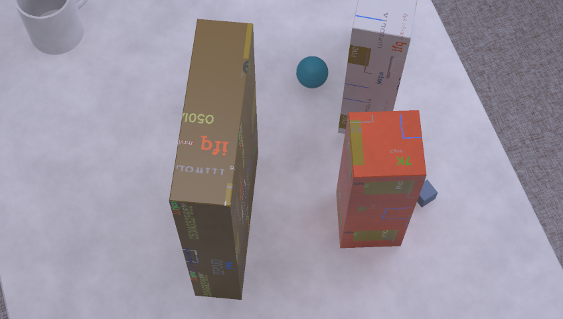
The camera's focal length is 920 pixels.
* **the spot at (242,82)/the ball at (312,72) farther from lens:** the ball at (312,72)
* **the box at (376,56)/the spot at (38,1) farther from lens:** the spot at (38,1)
* **the spot at (238,99)/the spot at (232,294) farther from lens:** the spot at (232,294)
* **the spot at (369,234) range from camera:** 103 cm
